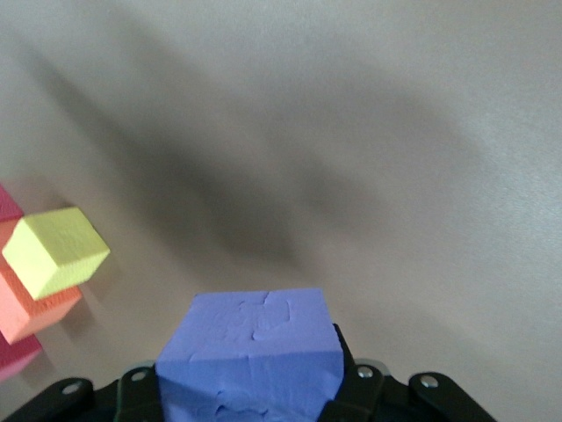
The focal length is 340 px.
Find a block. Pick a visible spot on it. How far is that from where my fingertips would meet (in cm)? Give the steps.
Where the fingertips would meet: at (260, 336), depth ≈ 16.4 cm
Block: at (248, 355), depth ≈ 11.3 cm
Ahead = object depth − fingertip depth = 11.3 − 16.4 = -5.1 cm
Right of the fingertips ≈ -0.1 cm
Down from the fingertips ≈ -1.2 cm
Straight-line distance = √(ahead² + right² + down²) = √((-5.1)² + (-0.1)² + (-1.2)²) = 5.2 cm
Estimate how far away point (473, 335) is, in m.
0.242
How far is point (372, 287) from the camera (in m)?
0.264
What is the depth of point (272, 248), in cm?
29.1
